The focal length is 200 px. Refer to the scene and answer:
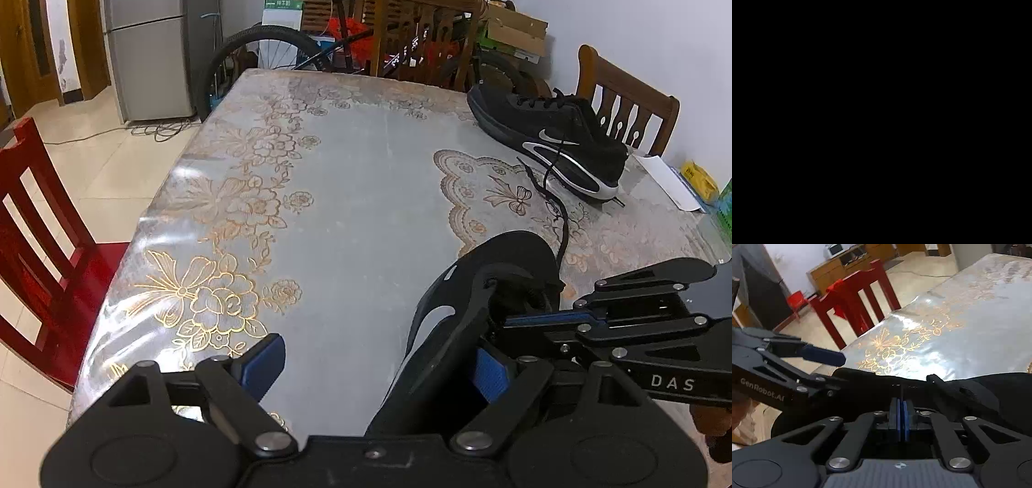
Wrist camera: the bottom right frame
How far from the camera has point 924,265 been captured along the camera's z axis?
2.79 metres

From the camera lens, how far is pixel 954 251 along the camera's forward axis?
1875mm

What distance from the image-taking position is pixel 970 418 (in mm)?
83

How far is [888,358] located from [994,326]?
209 mm

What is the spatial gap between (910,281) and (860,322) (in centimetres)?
192.0

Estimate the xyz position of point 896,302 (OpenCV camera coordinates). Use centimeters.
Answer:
(6.8, -30.5, 95.7)

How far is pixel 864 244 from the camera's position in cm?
326.3

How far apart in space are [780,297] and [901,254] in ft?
7.79

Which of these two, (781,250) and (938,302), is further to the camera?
(781,250)

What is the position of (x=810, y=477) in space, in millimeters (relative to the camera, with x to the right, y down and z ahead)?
(-22, 33, 52)

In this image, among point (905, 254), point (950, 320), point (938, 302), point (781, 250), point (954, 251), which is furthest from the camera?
point (905, 254)

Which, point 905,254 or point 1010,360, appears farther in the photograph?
point 905,254

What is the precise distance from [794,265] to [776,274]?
367 mm

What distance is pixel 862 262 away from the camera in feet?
11.13

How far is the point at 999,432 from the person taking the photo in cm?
6.9

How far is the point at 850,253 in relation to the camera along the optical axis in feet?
10.73

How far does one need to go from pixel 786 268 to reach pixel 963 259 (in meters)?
2.94

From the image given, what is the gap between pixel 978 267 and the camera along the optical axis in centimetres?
52.3

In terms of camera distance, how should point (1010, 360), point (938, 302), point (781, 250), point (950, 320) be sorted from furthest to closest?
point (781, 250)
point (938, 302)
point (950, 320)
point (1010, 360)

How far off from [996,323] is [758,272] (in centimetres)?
371.8

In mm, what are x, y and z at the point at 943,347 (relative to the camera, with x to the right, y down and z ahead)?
(108, -33, 350)

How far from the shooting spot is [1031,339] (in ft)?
0.89

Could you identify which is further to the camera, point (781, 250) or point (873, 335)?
point (781, 250)
